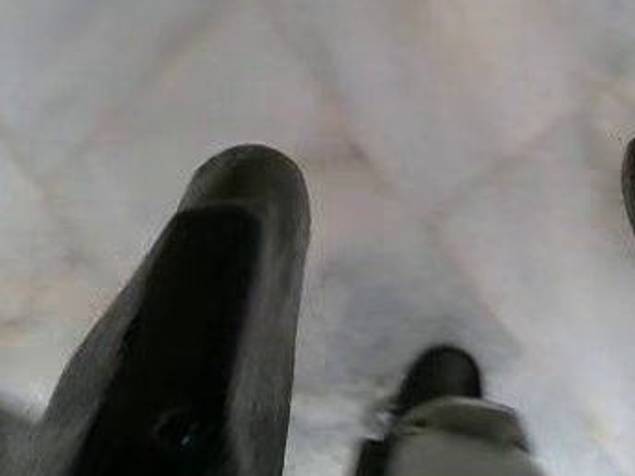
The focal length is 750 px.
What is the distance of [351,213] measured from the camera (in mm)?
659

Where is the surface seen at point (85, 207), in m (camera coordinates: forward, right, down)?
(0.710, -0.211, -0.029)

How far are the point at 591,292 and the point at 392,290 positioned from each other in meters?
0.169

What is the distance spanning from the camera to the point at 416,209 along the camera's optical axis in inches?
25.54

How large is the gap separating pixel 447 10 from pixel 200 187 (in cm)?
60.7

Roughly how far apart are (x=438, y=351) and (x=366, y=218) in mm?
128

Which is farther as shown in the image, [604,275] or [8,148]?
[8,148]

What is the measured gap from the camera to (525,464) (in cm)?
24.0

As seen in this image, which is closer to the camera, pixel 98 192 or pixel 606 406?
pixel 606 406

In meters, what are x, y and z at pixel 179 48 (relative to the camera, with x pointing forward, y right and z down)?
(0.700, -0.128, -0.177)

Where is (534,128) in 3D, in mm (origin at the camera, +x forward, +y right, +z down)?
(633, 189, -95)

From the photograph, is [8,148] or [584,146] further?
[8,148]

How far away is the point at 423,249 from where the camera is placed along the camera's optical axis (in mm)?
647

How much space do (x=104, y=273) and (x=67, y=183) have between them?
9.2 centimetres

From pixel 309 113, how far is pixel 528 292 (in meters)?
0.248

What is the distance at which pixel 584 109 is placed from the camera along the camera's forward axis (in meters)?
0.627

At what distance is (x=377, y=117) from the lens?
0.657 meters

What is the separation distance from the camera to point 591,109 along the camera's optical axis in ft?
2.053

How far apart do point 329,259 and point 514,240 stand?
160 mm

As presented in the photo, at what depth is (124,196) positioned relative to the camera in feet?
2.302

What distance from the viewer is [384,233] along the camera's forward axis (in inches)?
25.70
